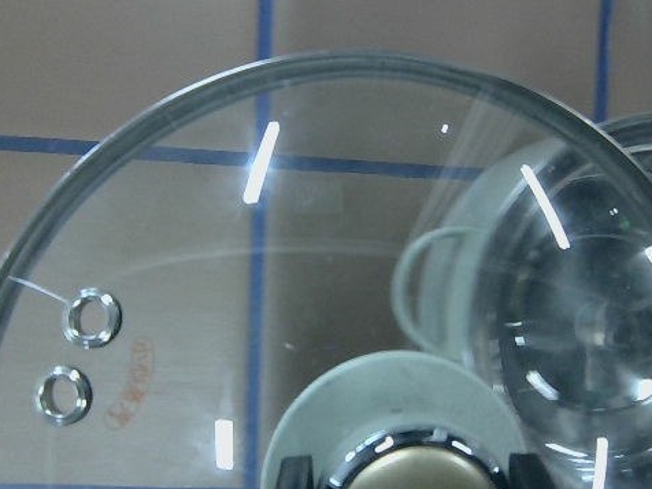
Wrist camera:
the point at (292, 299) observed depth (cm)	46.4
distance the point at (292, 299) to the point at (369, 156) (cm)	11.7
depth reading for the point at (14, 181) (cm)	43.2
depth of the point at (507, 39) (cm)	45.4
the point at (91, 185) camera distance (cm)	20.1
